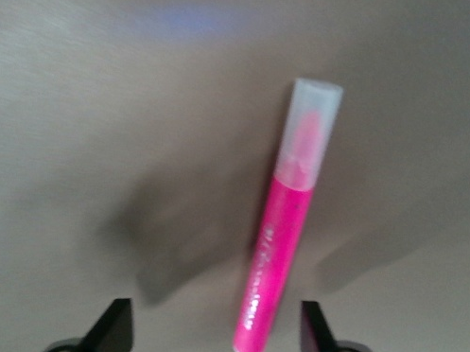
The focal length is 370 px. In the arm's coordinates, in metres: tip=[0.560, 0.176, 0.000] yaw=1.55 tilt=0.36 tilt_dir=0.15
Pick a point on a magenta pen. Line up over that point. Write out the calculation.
Magenta pen: pixel (315, 99)
Going straight down, the gripper lands at: (219, 303)
Error right in the image ~ 0.035 m
Error up in the image ~ 0.097 m
Image right, in the arm's axes = (cos(yaw), sin(yaw)) = (cos(1.55), sin(1.55)) = (0.021, 1.000)
Image up, in the arm's axes = (-sin(yaw), cos(yaw)) = (-1.000, 0.021)
Move = error right * image right + error up * image up = 0.035 * (0.021, 1.000) + 0.097 * (-1.000, 0.021) = (-0.096, 0.037) m
New position = tip + move = (0.560, 0.176) + (-0.096, 0.037) = (0.464, 0.213) m
Length of the move = sqrt((-0.096)**2 + 0.037**2) = 0.103 m
Lined up before moving (within 0.02 m)? 0.103 >= 0.02, so no
